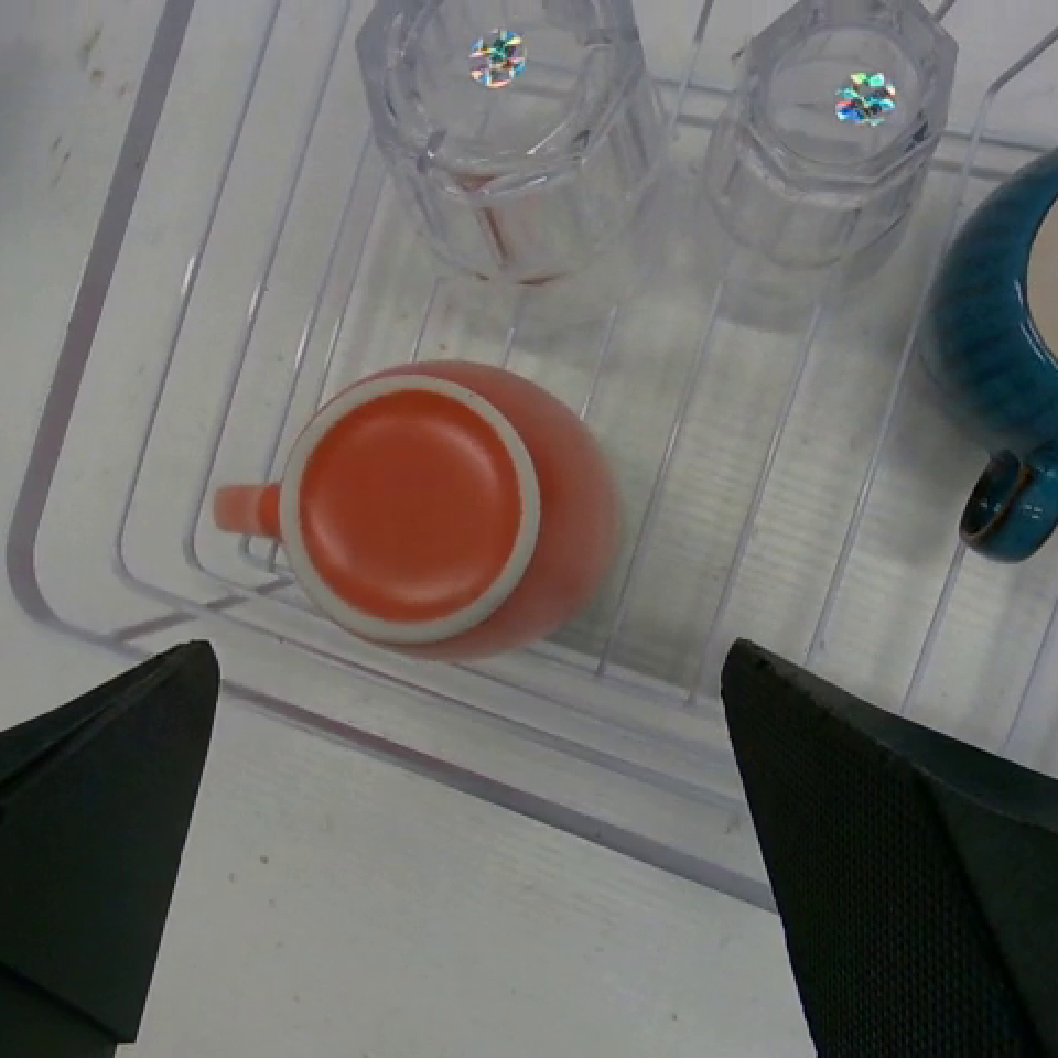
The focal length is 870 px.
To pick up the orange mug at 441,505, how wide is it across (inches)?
2.9
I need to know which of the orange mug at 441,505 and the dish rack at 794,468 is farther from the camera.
dish rack
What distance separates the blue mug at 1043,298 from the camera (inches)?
7.5
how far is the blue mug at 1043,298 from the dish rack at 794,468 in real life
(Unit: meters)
0.098
